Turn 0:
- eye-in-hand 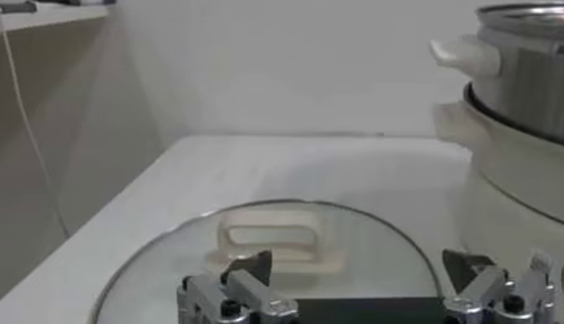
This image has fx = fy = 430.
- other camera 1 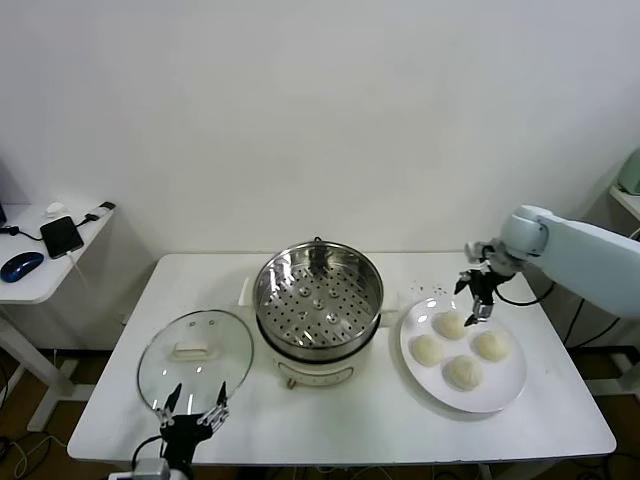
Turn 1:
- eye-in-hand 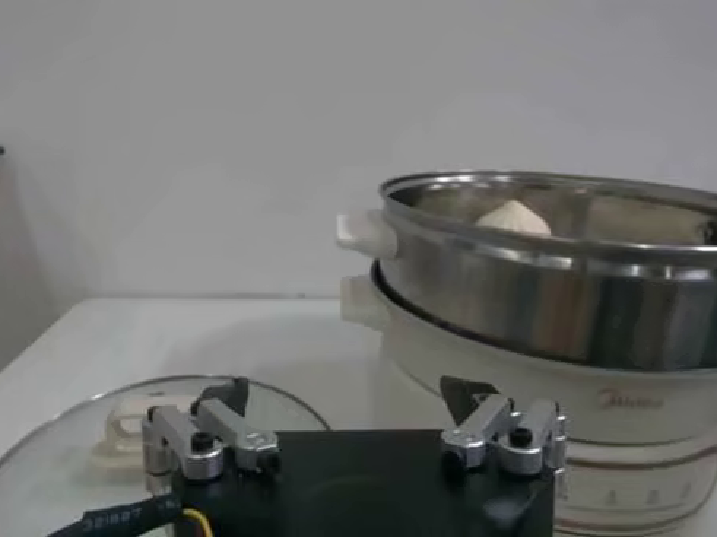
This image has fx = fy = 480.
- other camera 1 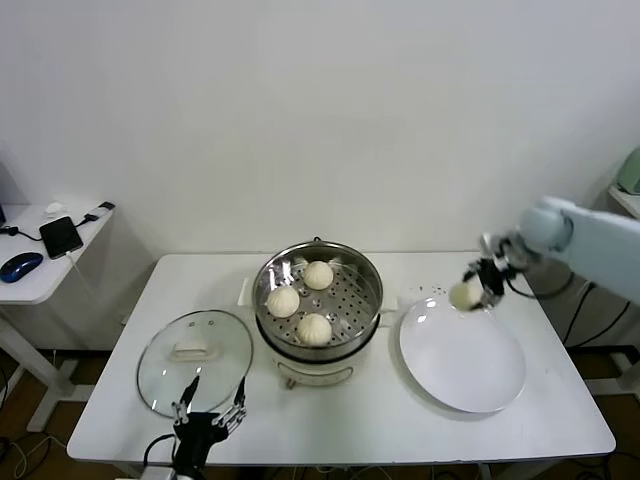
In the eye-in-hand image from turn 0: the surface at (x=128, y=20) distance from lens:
27.6 in
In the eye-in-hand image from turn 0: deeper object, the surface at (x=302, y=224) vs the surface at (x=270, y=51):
The surface at (x=270, y=51)
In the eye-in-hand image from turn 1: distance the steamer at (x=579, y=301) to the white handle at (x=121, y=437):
13.3 in
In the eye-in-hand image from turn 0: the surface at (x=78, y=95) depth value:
30.3 in
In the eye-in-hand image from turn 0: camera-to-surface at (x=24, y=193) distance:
33.9 in
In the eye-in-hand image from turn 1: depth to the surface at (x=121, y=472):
14.5 in
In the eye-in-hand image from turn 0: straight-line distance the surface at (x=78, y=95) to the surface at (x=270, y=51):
13.6 in
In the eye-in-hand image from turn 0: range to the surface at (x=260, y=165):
24.2 in
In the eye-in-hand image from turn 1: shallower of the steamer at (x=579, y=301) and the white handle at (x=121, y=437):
The steamer
